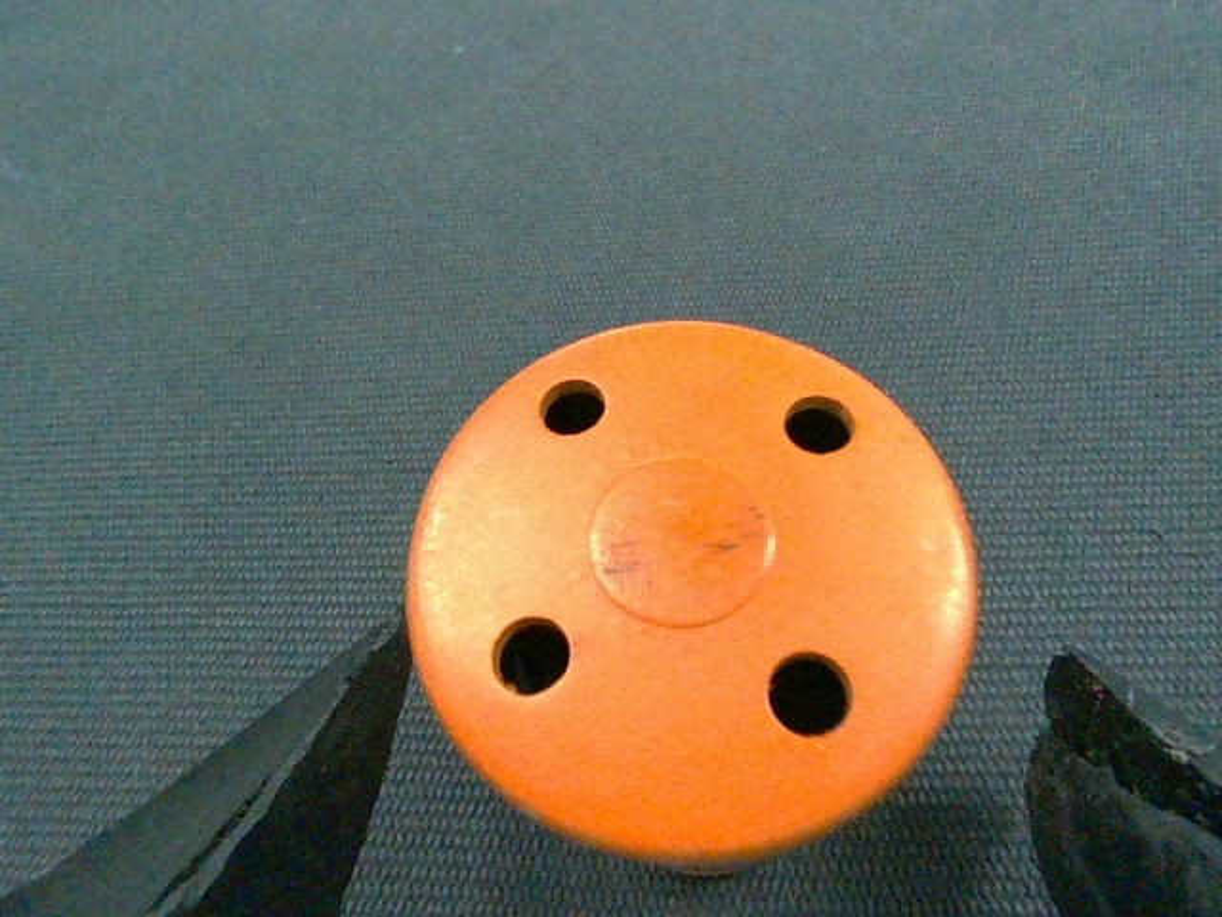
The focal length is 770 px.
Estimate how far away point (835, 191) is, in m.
0.196
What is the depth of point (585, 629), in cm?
6.8
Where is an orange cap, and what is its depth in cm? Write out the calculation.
Location: (692, 595)
Opposite edges: (430, 488), (953, 698)
Apparent span = √((953 − 430)² + (698 − 488)²) = 564 px
Real span ≈ 5.3 cm
Distance = focal length × real span ÷ apparent span = 770 × 5.3 ÷ 564 = 7.2 cm
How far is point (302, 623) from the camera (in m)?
0.146
